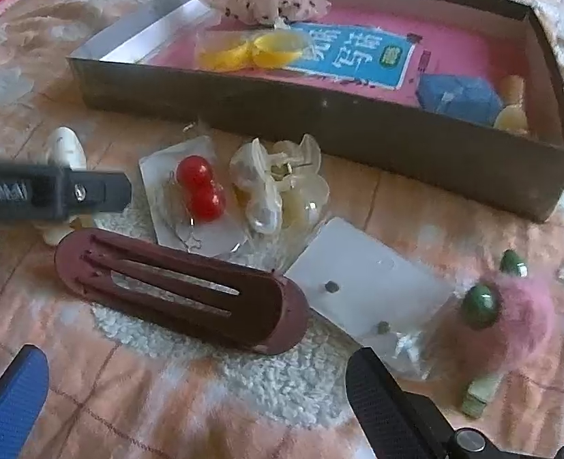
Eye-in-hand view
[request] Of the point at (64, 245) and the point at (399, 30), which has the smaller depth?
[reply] point at (64, 245)
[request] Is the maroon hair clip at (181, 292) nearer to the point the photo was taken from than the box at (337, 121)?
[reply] yes
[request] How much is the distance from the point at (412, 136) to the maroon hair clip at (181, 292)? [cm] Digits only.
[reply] 12.1
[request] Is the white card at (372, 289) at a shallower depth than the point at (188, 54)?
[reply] yes
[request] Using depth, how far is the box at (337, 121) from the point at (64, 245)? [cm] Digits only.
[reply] 13.7
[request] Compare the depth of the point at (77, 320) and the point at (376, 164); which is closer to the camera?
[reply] point at (77, 320)
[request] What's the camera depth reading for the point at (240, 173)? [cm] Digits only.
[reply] 18.5
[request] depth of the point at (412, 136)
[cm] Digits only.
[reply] 18.0
